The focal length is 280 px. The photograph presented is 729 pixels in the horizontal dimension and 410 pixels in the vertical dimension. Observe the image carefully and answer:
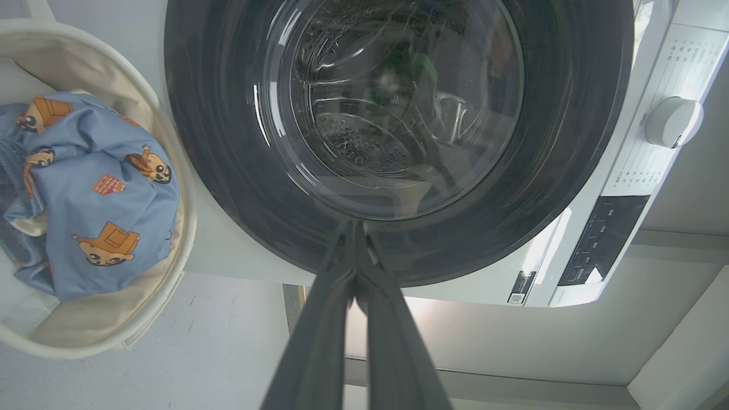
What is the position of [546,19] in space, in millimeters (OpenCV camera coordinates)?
(185, -182, 272)

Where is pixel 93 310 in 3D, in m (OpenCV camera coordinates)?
(-0.297, 0.122, 0.295)

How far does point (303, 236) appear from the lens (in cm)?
40.0

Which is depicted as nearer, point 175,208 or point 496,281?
point 175,208

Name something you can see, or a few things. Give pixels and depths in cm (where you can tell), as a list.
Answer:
- clothes (97, 194): 23.2 cm
- door glass (393, 102)

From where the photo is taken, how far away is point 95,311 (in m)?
0.294

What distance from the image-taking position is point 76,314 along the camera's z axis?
28.0 centimetres

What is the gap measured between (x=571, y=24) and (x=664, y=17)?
0.082 meters

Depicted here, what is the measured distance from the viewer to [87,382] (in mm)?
480

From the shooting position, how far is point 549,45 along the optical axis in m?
0.283

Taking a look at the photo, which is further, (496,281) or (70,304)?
(496,281)

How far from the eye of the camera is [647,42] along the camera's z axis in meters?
0.253

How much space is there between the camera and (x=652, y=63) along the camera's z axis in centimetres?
26.1

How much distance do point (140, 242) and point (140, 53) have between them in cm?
23.8

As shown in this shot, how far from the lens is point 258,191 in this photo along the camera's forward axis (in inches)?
14.84

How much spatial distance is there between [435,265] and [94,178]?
37.5 centimetres

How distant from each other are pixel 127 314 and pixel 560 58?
546 millimetres
